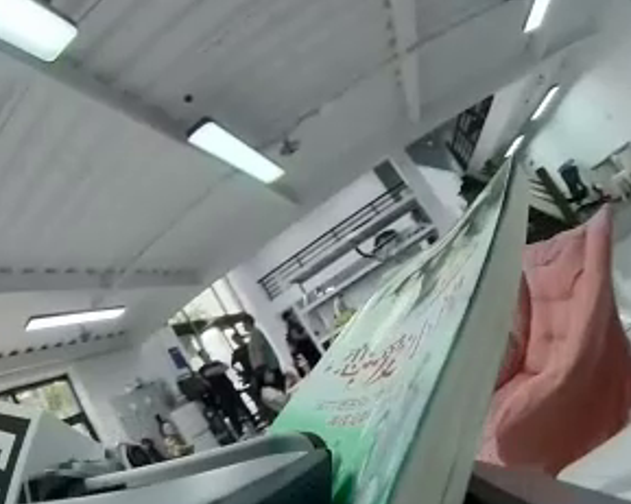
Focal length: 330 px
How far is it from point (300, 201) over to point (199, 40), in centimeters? Approximately 275.7 centimeters.
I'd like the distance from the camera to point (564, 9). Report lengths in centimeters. About 292.9 centimeters.
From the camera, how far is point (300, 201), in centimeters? Depth: 454.0 centimeters.
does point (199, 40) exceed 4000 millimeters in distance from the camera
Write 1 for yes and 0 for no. 0
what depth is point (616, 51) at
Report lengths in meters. That's 3.121 meters.
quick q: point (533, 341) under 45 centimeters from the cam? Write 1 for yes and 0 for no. 0
